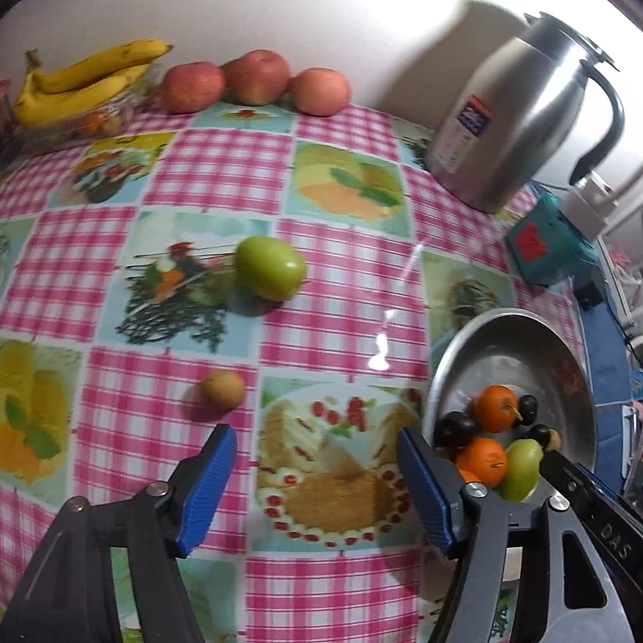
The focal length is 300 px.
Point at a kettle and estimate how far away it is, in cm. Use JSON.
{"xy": [485, 137], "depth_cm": 20.9}
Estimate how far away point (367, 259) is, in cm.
23.1
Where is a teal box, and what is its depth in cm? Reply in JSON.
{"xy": [548, 249], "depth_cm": 22.5}
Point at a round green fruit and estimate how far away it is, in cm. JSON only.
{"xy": [268, 264], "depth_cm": 17.5}
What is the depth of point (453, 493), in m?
0.075
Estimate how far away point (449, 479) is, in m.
0.082
